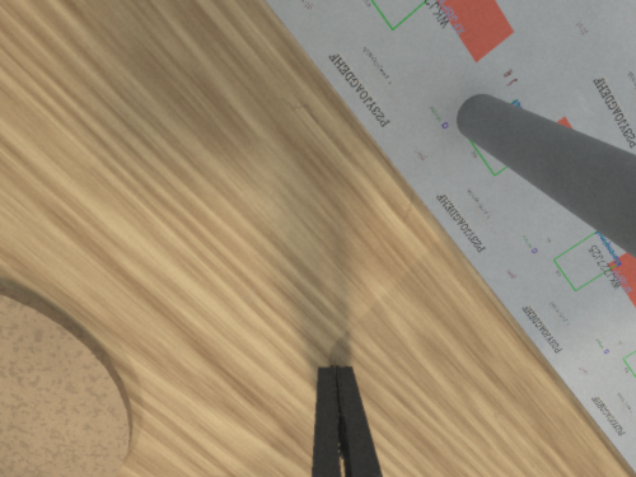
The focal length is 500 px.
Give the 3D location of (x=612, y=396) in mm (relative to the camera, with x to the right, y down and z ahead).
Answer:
(771, 415, 1320)

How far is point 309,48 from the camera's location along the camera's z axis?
0.95 metres

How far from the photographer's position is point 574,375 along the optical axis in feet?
4.23

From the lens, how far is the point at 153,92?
12.2 cm

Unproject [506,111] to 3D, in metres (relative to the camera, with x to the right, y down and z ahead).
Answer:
(0.310, -0.208, 0.837)

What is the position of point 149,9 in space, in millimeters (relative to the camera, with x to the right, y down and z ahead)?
(-39, -52, 115)

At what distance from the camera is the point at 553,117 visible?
1.02 m

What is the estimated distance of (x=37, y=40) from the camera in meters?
0.12

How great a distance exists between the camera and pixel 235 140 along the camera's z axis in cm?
12.8

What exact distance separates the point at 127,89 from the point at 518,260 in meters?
1.14

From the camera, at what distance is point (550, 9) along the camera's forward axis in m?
0.94

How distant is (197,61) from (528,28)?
3.260 ft

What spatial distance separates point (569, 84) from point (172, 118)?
41.38 inches

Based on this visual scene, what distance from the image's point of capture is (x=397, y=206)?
0.14 meters

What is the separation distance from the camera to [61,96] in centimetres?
12.2
